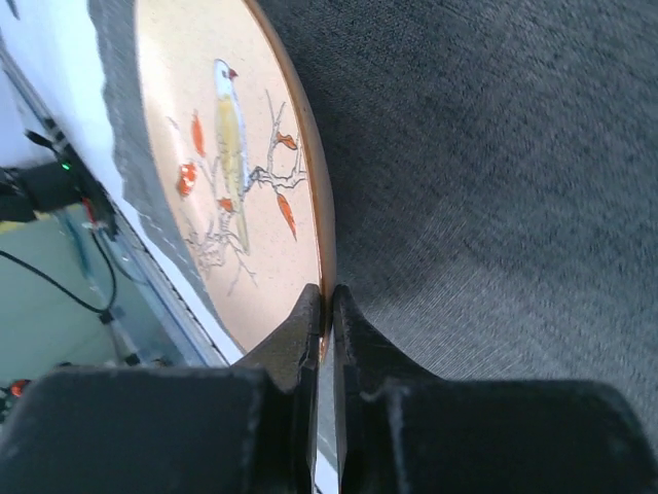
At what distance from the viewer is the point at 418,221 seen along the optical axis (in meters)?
0.16

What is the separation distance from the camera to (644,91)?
3.70 inches

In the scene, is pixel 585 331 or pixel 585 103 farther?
pixel 585 331

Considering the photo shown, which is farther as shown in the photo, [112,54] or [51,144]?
[51,144]

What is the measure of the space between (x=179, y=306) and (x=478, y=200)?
40.7cm

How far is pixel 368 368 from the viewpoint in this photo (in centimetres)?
7.6

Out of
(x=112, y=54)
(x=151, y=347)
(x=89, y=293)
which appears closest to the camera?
(x=112, y=54)

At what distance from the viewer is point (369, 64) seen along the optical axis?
0.14 m

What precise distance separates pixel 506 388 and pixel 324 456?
32.8 cm

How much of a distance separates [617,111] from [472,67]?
0.04 m

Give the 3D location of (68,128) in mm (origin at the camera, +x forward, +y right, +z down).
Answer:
(509, -338, -152)

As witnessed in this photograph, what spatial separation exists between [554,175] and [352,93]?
0.261 feet

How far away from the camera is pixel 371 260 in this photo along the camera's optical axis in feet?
0.62

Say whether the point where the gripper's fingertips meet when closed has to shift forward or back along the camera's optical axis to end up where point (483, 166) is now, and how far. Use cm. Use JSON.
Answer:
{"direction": "back", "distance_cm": 1.9}

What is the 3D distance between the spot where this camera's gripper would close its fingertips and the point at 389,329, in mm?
64

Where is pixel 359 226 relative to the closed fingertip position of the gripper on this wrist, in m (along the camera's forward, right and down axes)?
(0.036, 0.014, -0.026)

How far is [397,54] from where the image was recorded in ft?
0.44

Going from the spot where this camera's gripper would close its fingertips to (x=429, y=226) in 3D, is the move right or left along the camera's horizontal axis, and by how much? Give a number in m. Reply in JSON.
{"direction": "right", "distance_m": 0.040}

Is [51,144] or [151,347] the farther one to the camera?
[151,347]

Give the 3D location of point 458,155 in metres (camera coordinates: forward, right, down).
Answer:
(0.135, 0.042, -0.031)

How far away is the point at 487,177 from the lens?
13.0 centimetres

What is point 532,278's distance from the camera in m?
0.13

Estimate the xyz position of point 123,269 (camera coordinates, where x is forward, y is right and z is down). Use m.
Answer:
(0.602, -0.314, 0.034)

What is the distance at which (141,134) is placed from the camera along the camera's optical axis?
33.5 cm

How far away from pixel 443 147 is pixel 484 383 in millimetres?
116

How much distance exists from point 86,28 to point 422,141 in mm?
334

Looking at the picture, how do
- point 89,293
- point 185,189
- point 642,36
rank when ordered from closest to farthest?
point 642,36 → point 185,189 → point 89,293
